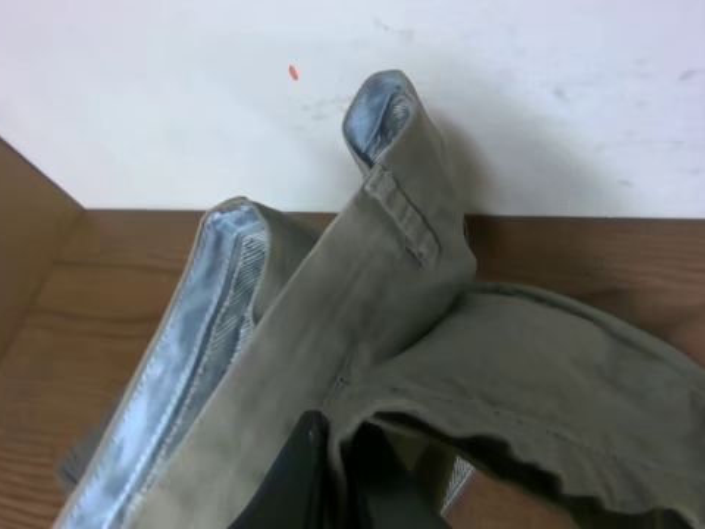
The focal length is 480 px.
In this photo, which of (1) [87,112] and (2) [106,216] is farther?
(2) [106,216]

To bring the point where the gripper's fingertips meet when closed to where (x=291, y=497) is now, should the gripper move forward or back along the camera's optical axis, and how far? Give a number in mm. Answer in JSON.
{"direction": "back", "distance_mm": 33}

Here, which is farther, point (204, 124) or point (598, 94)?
point (204, 124)

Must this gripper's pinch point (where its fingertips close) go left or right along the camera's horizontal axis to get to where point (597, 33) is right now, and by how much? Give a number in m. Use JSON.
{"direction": "right", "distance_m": 0.142}

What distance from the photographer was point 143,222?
1.775ft

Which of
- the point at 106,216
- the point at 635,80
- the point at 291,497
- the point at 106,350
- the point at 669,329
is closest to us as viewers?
the point at 291,497

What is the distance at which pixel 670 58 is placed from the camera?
0.906ft

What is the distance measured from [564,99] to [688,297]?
0.180 metres

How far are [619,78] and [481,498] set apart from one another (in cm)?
28.0

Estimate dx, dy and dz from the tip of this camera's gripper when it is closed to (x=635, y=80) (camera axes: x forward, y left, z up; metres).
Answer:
(0.197, -0.175, 0.146)

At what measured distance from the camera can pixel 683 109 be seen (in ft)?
0.995

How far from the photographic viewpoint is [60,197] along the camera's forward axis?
54.5 centimetres

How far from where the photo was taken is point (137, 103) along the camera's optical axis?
39.5 cm

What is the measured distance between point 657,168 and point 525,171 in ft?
0.296

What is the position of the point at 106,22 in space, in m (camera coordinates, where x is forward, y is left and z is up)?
(0.330, 0.174, 0.171)

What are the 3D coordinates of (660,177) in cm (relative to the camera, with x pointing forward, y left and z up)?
(35.6, -22.7, 6.5)

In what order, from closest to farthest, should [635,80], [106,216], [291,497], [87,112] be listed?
1. [291,497]
2. [635,80]
3. [87,112]
4. [106,216]

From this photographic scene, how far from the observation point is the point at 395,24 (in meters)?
0.290

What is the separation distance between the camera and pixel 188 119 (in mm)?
401

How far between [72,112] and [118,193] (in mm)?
124

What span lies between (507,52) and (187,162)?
30.2 centimetres

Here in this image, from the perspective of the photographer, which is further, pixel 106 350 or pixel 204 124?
pixel 106 350

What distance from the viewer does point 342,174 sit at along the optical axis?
1.395 ft

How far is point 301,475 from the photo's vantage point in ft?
0.224

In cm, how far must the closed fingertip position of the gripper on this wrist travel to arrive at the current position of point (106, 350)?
44.0

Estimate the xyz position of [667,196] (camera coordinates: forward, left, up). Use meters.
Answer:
(0.373, -0.244, 0.053)

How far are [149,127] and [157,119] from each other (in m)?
0.016
